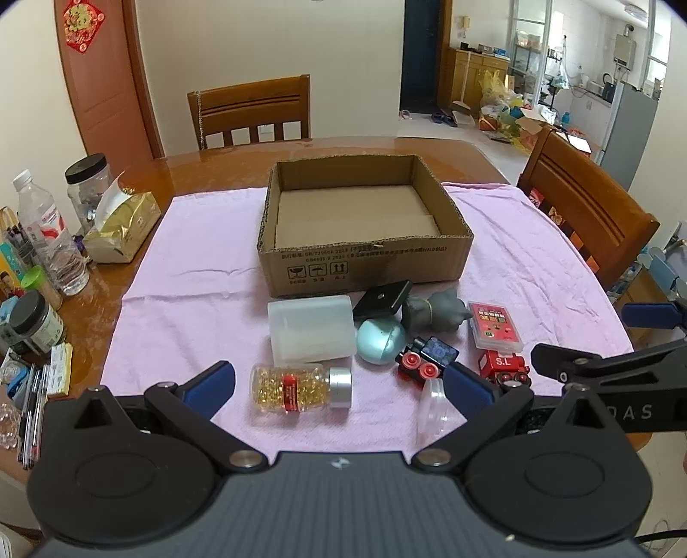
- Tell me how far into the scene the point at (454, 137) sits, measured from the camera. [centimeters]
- ~273.7 centimeters
